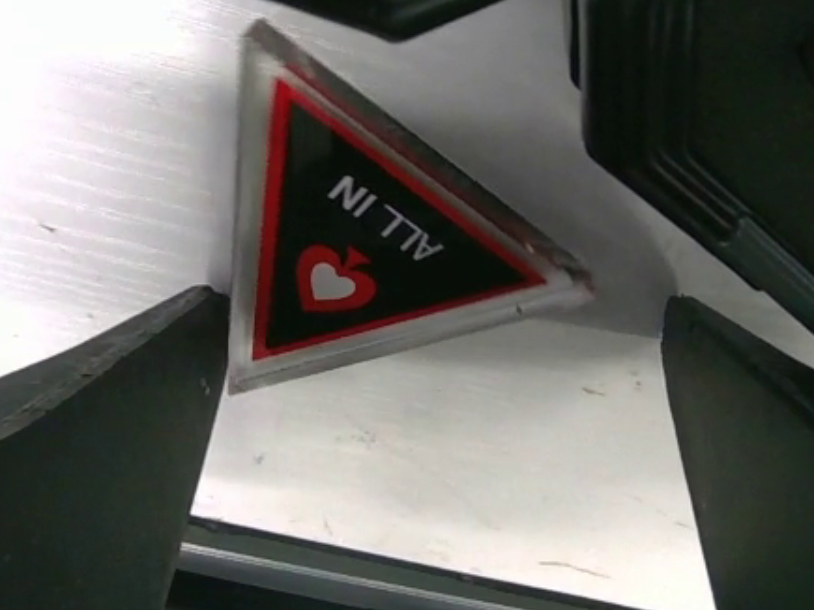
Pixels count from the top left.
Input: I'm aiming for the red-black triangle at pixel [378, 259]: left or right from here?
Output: Relative to the end effector, the red-black triangle at pixel [378, 259] falls on the left.
